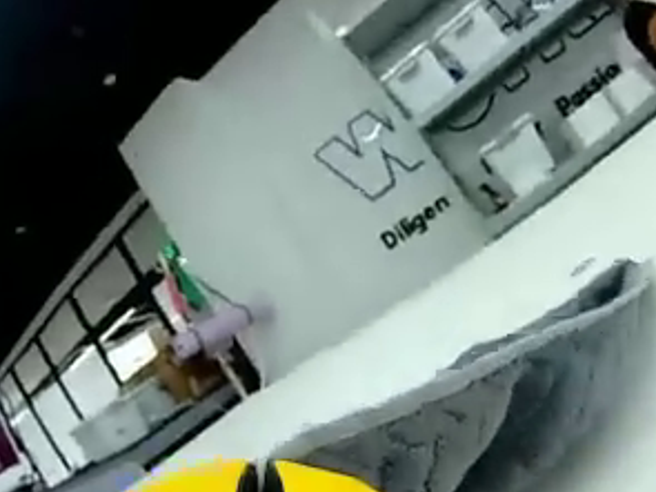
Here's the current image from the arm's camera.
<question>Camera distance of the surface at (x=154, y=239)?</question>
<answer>398.4 centimeters</answer>
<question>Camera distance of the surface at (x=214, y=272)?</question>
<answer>301.0 centimeters</answer>
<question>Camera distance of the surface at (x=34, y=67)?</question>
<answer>213.0 centimeters</answer>
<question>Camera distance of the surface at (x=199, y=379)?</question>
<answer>284.1 centimeters</answer>
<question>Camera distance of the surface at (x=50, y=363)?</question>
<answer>474.8 centimeters</answer>
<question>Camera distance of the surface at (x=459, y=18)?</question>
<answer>189.3 centimeters</answer>
